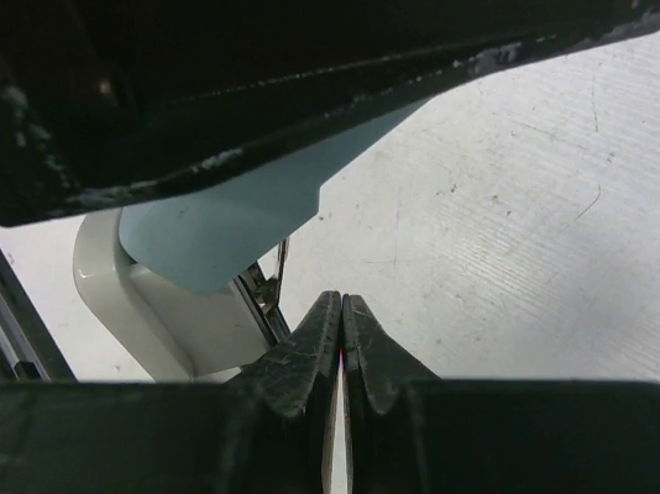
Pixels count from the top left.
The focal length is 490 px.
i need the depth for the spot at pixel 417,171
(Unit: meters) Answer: Approximately 0.280 meters.
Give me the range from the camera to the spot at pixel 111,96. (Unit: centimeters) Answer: I'd estimate 5.0 centimeters.
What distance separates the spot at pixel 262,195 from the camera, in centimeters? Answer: Approximately 8.5 centimeters.
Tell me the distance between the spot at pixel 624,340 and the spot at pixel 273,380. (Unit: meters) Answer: Straight line: 0.181 meters.
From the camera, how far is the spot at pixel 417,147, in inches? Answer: Maybe 11.2 inches.
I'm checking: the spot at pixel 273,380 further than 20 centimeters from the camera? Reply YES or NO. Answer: NO
